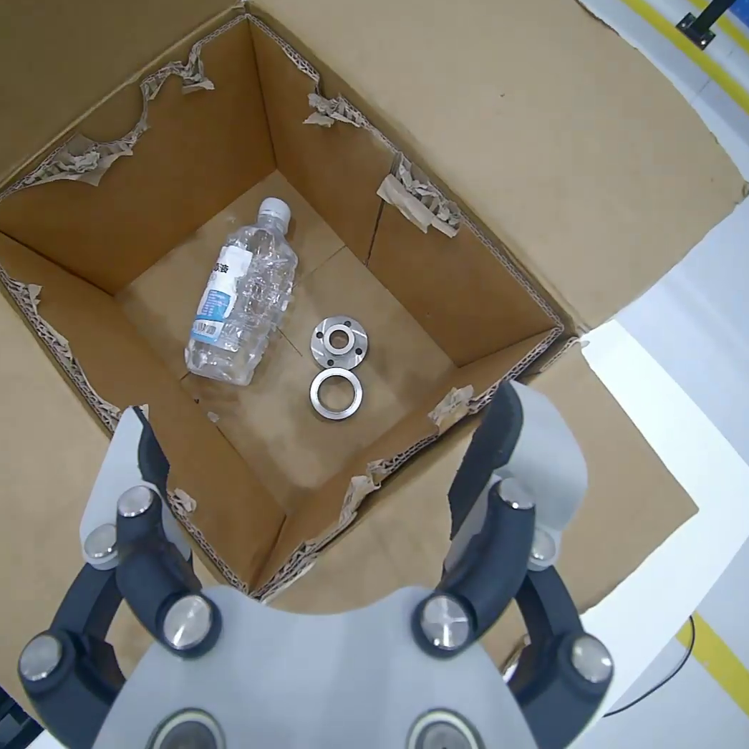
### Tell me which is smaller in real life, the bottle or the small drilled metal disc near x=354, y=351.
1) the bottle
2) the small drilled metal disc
2)

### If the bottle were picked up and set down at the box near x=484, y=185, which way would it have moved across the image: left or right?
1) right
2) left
1)

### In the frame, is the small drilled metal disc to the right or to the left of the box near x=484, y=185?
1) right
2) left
2)

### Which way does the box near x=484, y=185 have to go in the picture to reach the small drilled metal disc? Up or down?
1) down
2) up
1)

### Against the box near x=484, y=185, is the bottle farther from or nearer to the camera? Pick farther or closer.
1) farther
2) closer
1)

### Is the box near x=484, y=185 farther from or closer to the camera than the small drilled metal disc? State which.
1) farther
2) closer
2)

